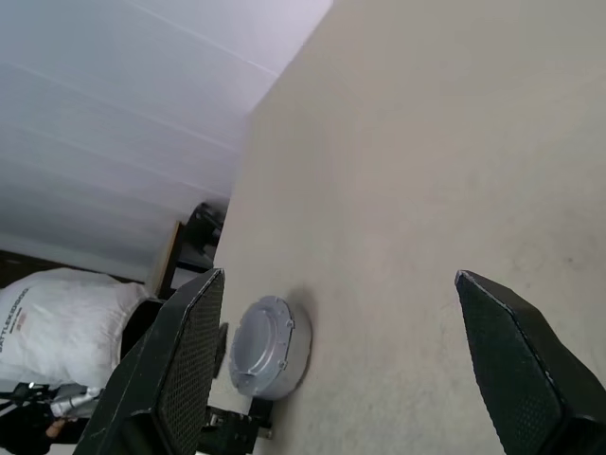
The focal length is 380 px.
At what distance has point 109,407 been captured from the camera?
0.062 m

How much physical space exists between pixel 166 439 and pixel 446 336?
6.55 inches

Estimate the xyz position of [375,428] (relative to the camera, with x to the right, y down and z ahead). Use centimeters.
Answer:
(4.6, 11.9, 21.9)

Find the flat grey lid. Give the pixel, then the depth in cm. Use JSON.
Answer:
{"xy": [263, 346], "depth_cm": 30.6}

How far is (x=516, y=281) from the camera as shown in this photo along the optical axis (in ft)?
0.563

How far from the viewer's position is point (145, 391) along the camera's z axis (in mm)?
62

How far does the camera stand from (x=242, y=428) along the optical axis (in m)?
0.285

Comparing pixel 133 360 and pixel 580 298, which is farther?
pixel 580 298

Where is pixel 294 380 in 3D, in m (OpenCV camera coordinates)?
(-0.003, 0.122, 0.298)

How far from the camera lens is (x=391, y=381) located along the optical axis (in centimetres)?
21.9

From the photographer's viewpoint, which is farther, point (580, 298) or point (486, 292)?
point (580, 298)

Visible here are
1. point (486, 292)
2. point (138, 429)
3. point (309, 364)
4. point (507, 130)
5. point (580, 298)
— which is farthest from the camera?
point (309, 364)

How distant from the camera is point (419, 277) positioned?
22.3 cm

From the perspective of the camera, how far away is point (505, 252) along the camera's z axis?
180 millimetres

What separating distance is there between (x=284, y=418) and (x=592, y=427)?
28.5cm

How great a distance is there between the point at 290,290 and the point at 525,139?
0.813 ft

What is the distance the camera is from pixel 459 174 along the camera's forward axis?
0.220 metres

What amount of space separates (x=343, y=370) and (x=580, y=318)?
15.6cm
